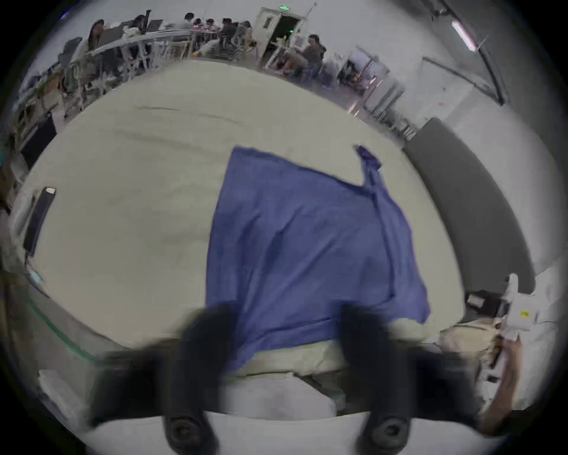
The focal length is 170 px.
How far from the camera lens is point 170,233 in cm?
22.2

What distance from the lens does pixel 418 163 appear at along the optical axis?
101.7cm

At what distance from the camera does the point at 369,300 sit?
1.022 feet

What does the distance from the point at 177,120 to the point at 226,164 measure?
0.224m

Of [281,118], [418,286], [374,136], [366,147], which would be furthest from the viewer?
[374,136]

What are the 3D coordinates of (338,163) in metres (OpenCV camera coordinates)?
(0.182, -0.220, 0.524)

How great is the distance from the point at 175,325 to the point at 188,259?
98 millimetres

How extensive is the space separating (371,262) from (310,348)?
24.2cm

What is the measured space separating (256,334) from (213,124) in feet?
1.594

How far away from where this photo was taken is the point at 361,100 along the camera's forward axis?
5237 millimetres

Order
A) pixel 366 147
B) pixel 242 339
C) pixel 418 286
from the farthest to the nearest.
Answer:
1. pixel 366 147
2. pixel 418 286
3. pixel 242 339

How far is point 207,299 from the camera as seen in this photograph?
8.03 inches

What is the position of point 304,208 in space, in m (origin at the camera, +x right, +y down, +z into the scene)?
(0.044, -0.041, 0.355)

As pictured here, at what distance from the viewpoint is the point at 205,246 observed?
238 millimetres

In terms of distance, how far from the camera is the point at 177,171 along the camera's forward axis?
0.272 m

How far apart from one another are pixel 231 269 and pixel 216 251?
3.5cm

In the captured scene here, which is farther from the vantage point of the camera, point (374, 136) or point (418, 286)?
point (374, 136)

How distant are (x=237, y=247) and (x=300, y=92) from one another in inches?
42.68

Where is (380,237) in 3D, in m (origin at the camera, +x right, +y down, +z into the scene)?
(0.269, 0.025, 0.420)

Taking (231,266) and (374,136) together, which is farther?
(374,136)

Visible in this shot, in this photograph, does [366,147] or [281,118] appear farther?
[366,147]

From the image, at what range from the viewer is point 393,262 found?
39.5cm

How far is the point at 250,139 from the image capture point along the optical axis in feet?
1.307
